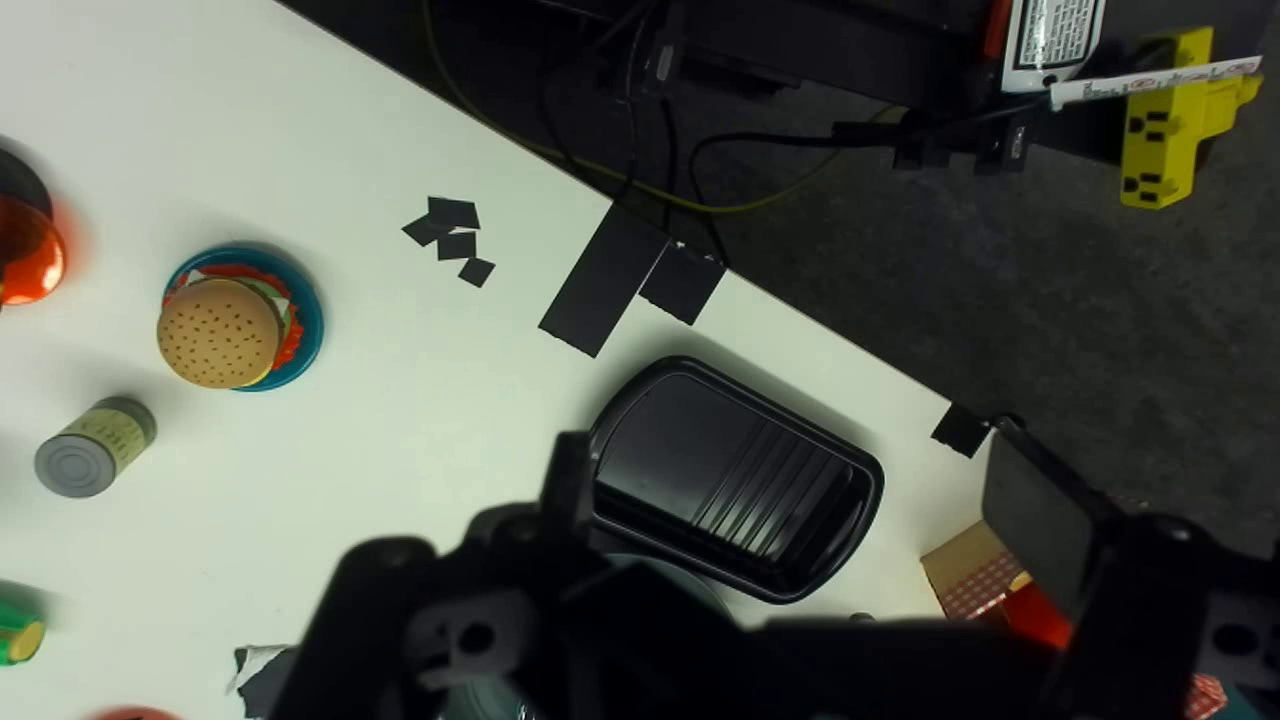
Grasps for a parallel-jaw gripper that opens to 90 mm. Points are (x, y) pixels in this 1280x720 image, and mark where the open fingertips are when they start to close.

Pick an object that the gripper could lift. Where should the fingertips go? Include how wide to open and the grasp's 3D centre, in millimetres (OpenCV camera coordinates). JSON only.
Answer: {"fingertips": [[55, 412], [141, 480]], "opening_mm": 65, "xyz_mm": [-355, 56, 479]}

